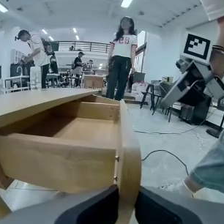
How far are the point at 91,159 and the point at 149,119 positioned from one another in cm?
185.8

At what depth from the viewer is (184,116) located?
1.96 meters

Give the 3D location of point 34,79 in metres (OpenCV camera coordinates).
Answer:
(-0.495, -0.220, 0.644)

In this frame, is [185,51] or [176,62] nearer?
[185,51]

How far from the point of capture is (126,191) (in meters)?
0.08

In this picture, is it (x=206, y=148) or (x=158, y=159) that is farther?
(x=206, y=148)

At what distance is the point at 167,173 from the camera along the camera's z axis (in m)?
0.59

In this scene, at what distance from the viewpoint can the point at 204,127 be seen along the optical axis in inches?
69.97

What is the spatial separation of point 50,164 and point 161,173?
70.1cm

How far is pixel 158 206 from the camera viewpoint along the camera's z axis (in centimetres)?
5.8

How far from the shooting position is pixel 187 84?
22.3 cm

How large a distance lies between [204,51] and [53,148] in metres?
0.32

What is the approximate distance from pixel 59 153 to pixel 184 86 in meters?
0.28

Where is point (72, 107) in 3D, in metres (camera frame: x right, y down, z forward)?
(-0.168, -0.022, 0.463)

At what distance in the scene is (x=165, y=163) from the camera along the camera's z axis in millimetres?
696

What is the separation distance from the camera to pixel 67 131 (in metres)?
0.29

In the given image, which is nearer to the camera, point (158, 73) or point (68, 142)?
point (68, 142)

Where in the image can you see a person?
(121, 56)
